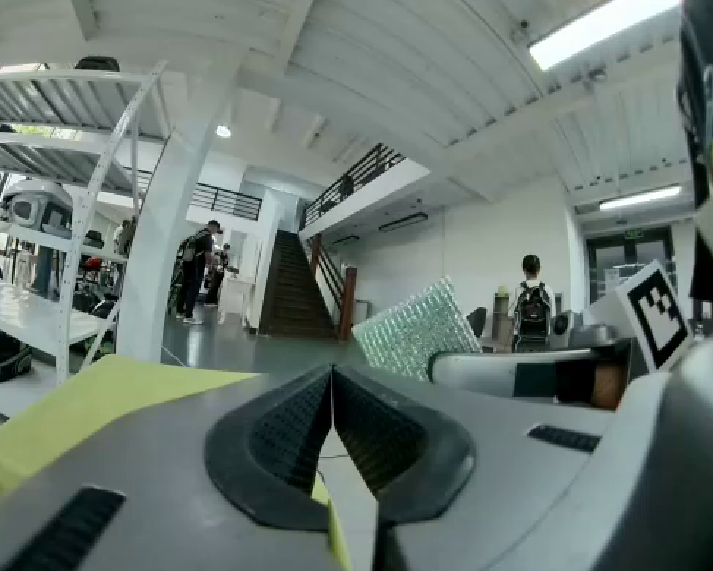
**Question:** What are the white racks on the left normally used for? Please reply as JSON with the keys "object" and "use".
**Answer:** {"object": "shelves", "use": "storing and organising items"}

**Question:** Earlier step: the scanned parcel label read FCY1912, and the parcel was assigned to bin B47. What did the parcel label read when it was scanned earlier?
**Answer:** The parcel label read FCY1912.

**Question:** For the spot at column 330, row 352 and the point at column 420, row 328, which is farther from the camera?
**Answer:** The spot at column 330, row 352.

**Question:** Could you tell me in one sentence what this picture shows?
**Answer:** A wide-angle view past a gripper's black fingers shows a bright indoor space with white metal shelves, a staircase up to a railed upper level, and a few people standing in the background.

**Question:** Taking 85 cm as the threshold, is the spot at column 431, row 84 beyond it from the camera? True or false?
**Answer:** True.

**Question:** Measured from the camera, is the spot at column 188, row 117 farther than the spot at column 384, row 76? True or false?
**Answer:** False.

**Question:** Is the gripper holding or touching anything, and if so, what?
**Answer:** Something thin and yellow, possibly

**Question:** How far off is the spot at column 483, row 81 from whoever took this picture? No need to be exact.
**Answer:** 127 cm.

